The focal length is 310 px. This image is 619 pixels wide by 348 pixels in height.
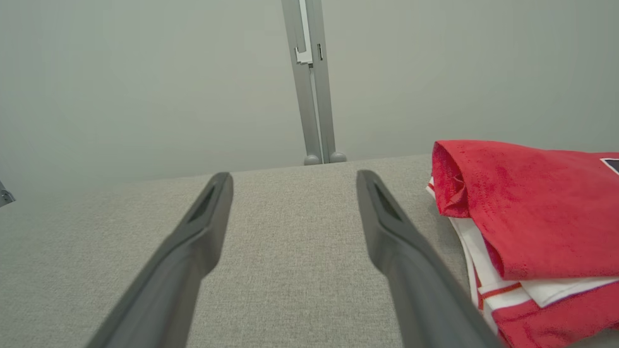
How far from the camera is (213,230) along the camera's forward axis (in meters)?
0.087

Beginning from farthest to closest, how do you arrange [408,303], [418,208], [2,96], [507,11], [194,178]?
1. [2,96]
2. [507,11]
3. [194,178]
4. [418,208]
5. [408,303]

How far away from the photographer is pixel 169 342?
0.206 ft

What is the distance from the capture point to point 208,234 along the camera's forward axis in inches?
3.33

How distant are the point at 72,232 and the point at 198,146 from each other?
0.411 m

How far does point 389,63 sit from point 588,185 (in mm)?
486

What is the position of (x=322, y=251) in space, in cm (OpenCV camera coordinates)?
(1.2, 7.5, 30.7)

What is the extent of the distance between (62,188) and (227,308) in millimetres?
909

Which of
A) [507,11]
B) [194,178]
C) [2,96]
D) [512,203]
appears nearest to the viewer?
[512,203]

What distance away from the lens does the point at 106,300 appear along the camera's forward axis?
289mm

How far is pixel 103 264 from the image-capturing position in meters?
0.333

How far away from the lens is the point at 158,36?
2.088ft

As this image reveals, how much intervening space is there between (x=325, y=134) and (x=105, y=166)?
0.616 meters

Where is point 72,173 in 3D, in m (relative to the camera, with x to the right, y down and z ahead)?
(-0.687, 0.000, 0.843)

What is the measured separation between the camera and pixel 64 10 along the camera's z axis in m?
0.604

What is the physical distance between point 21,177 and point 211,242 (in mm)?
1145

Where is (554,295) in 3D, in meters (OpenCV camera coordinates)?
(0.153, 0.076, 0.206)

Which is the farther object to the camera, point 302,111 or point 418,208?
point 302,111

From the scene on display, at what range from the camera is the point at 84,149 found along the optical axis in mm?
797

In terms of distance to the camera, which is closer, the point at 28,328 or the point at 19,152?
the point at 28,328

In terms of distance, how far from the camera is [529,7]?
59.0 cm

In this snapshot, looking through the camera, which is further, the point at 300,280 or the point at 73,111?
the point at 73,111

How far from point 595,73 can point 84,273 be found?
938 mm
